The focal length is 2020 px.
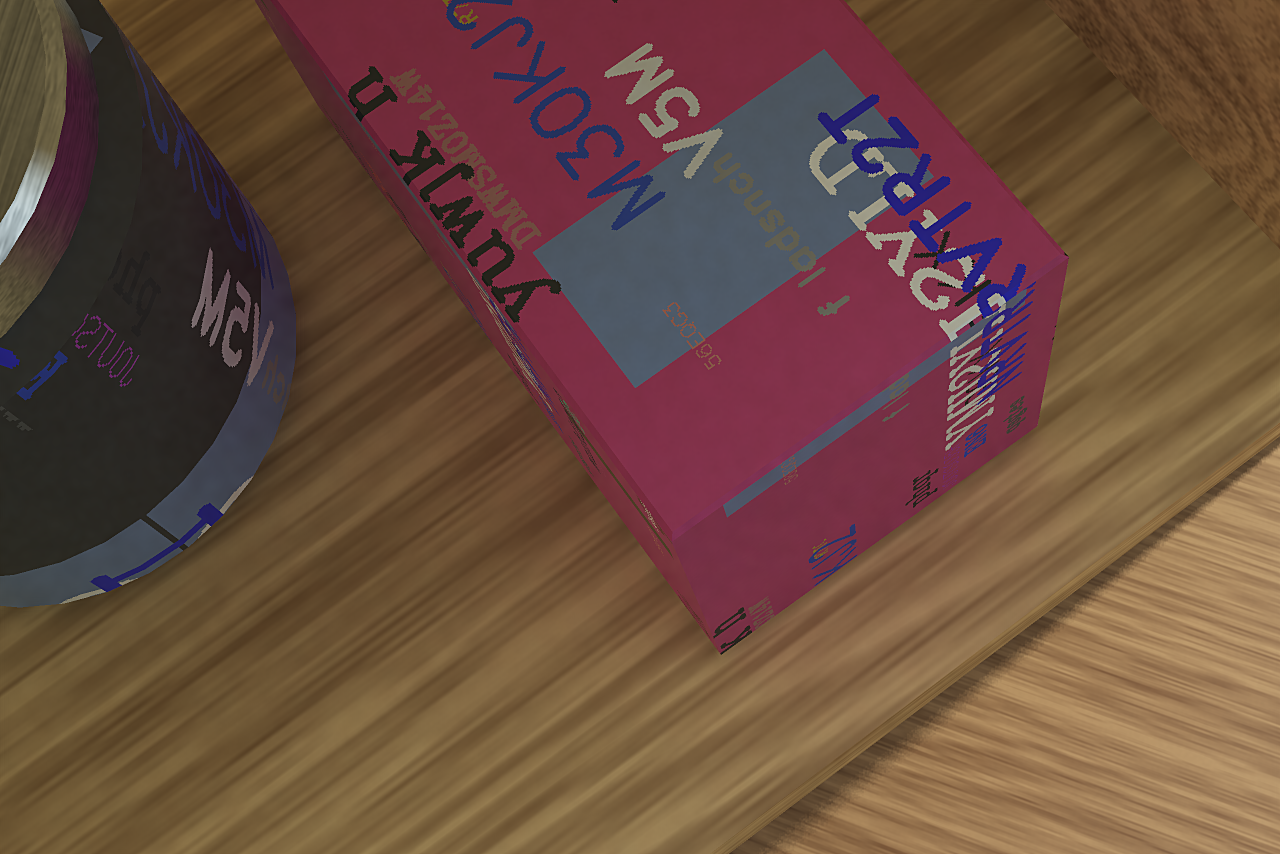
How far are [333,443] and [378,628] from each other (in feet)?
0.11

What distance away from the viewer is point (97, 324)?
0.901 feet

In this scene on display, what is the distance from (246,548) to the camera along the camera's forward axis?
1.125 feet

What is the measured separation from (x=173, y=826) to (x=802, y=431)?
135 millimetres

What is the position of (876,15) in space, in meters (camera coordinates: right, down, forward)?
(0.042, -0.073, 0.359)

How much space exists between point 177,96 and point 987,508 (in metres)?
0.17

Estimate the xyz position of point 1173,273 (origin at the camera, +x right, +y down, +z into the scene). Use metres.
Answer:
(0.089, -0.026, 0.337)

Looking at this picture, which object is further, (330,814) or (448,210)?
(330,814)

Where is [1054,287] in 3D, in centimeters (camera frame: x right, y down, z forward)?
(5.6, -1.9, 27.2)

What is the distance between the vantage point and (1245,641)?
330mm

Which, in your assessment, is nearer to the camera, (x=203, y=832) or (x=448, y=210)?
(x=448, y=210)

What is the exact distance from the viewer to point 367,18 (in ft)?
0.94

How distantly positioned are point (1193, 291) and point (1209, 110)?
30mm

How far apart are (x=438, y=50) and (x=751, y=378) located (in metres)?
0.07

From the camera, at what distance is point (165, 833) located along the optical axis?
1.081 feet

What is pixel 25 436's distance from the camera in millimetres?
278

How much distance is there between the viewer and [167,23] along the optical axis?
0.38 meters

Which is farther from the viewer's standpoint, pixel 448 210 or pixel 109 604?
pixel 109 604

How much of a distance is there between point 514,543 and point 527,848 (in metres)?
0.05

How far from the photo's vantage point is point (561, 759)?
325 mm

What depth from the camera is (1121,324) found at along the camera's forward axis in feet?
1.10
